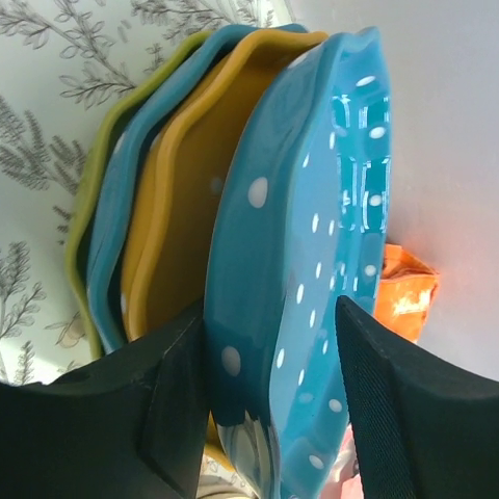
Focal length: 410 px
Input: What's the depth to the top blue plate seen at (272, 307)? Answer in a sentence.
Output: I'd say 98 mm.
